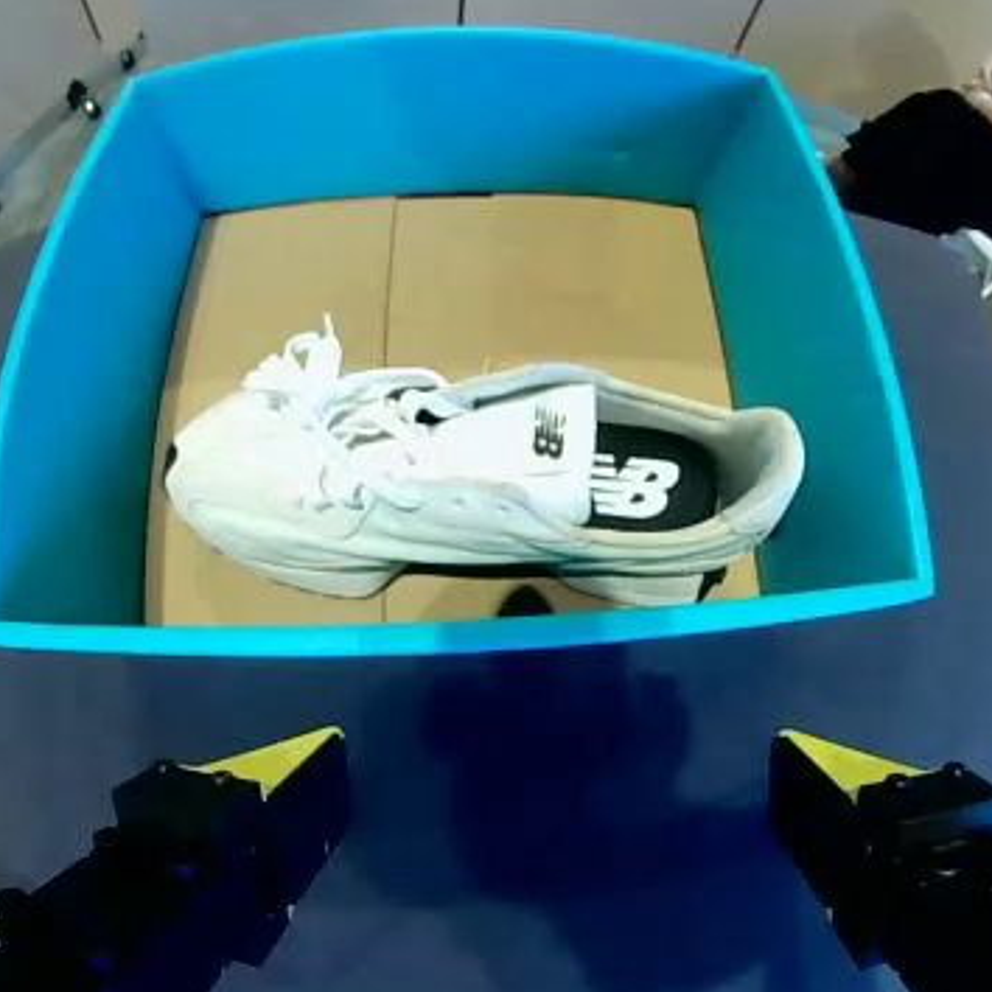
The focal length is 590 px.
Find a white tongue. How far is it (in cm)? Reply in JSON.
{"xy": [533, 441], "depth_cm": 20.9}
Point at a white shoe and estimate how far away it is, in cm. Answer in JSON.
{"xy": [334, 480], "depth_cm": 21.2}
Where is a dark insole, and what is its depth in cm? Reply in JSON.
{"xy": [651, 474], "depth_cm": 28.3}
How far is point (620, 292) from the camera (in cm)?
35.3
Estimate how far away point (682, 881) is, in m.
0.29
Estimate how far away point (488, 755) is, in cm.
29.1
